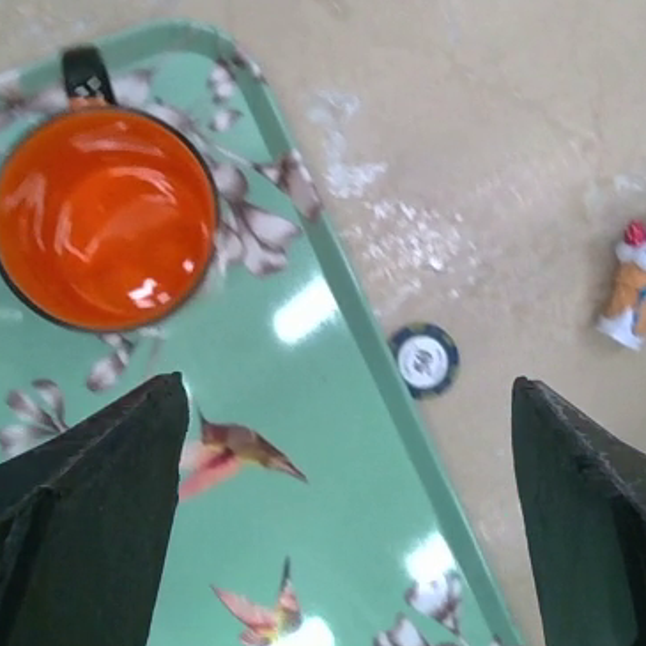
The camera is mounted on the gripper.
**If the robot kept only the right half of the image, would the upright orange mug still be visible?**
No.

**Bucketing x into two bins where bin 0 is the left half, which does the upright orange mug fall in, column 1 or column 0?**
Column 0.

